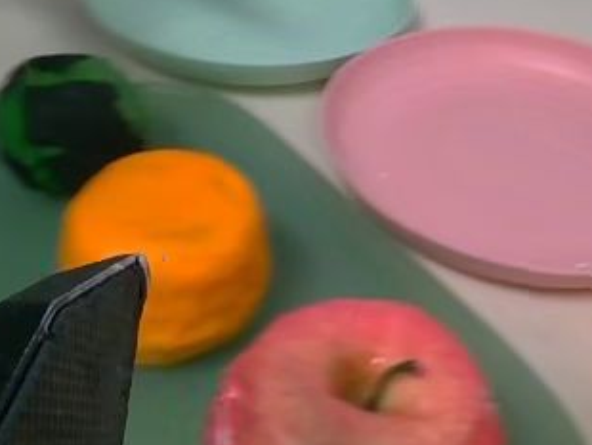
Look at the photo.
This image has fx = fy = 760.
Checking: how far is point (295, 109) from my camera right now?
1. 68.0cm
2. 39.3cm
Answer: 2.
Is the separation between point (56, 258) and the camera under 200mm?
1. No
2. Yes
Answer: 1.
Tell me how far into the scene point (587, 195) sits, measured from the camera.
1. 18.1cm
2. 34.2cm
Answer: 2.
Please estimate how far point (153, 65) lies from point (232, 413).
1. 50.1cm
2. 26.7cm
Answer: 2.
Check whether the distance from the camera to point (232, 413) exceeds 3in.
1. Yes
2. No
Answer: 1.
